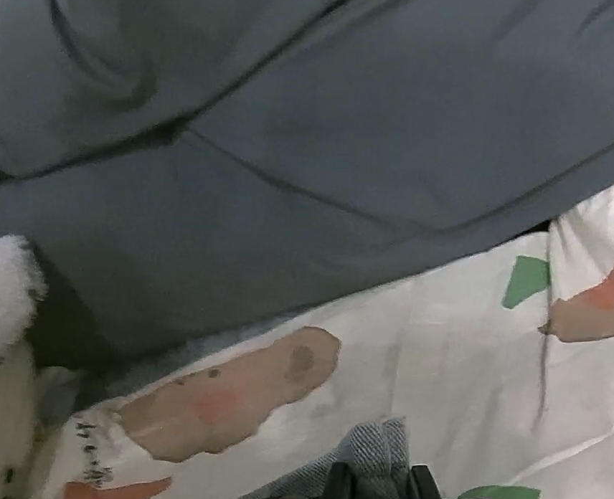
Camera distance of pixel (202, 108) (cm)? Roughly 41.7 cm from the viewpoint.
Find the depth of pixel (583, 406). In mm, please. 267 mm.
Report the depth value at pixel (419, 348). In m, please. Close to 0.369 m.
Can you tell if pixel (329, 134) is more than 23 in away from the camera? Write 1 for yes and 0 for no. 0
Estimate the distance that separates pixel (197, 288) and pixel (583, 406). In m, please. Around 0.322 m, point to point.
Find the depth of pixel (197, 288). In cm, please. I'd estimate 45.8 cm.
